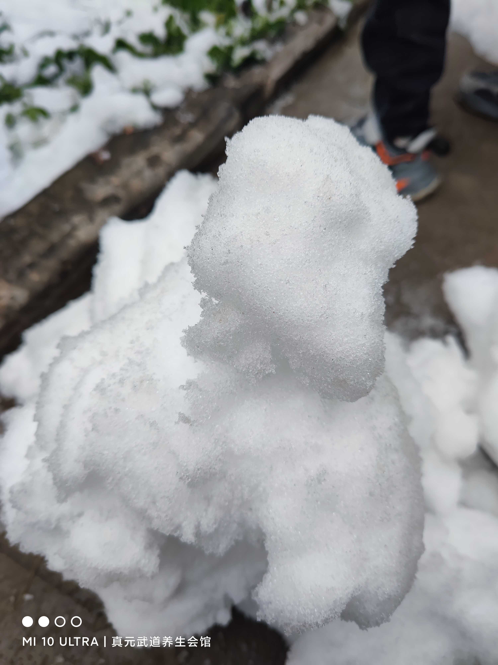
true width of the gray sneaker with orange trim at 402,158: 12 centimetres.
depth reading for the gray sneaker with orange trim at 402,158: 121 centimetres.
